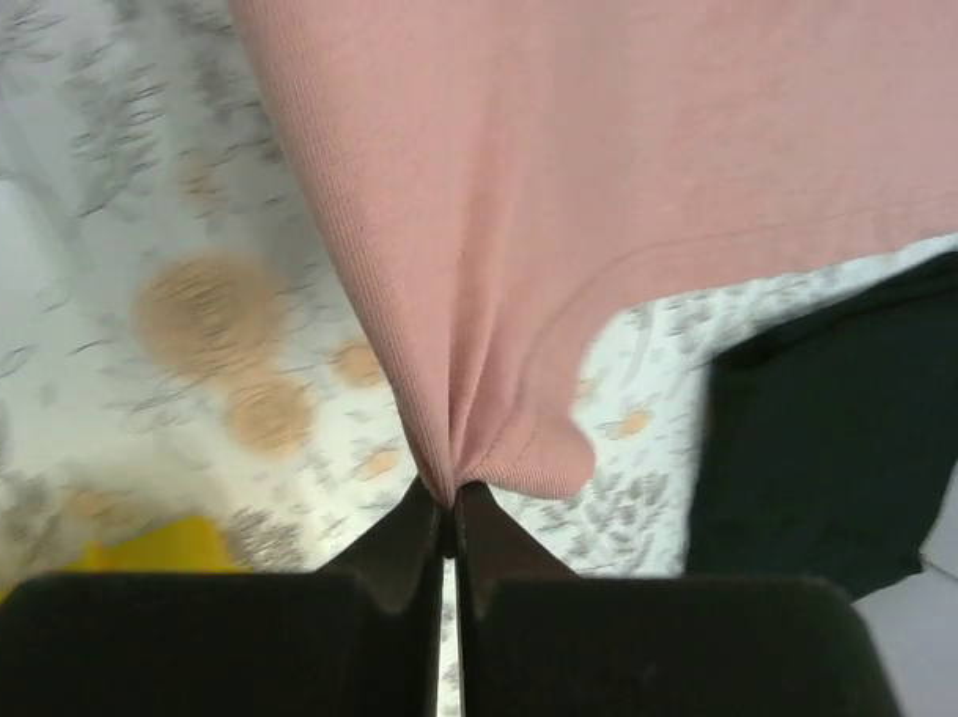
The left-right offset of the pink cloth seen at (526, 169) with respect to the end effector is 2.6 cm to the right.
